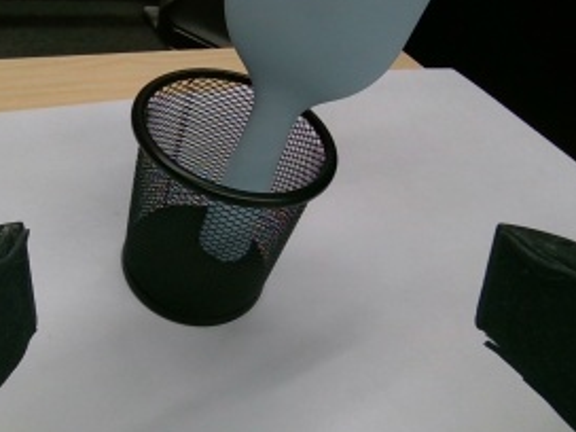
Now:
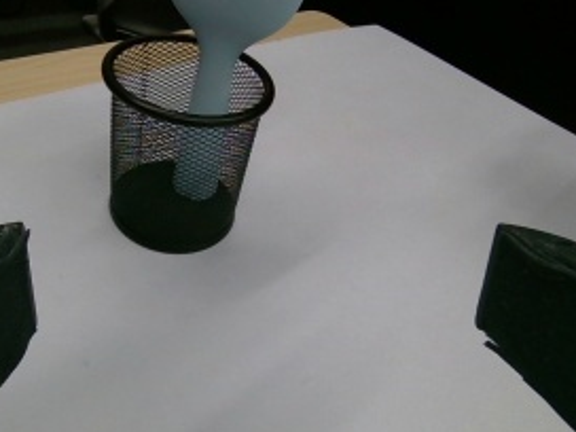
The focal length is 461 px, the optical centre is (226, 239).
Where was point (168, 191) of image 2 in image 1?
[189, 260]
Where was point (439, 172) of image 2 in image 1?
hidden
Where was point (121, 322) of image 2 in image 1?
[109, 407]
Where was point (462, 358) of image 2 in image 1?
out of view
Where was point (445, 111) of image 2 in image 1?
[518, 182]
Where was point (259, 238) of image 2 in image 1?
[287, 316]
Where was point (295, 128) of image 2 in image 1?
[347, 181]
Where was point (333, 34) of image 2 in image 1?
[404, 75]
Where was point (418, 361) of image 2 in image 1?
out of view
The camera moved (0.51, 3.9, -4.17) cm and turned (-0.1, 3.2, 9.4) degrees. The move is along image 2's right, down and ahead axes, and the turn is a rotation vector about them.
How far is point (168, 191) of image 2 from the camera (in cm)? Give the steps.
Match in image 1: (189, 260)
Lens distortion: small
With the camera's turn undone = (189, 260) rotated by (0.1, -3.2, -9.4) degrees = (167, 267)
Shift in y = 267 - 191 = 76 px
Pixels from centre = 267 - 239 = 28 px
Depth = (focal length * move down - pixels from centre * move ahead) / shift = (461 * 3.9 - 28 * (-4.17)) / 76 = (1797.9 - (-116.76)) / 76 = 1914.66 / 76 = 25.2 cm
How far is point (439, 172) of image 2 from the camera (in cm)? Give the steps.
Match in image 1: hidden, so can't triangulate
Depth: about 40.0 cm
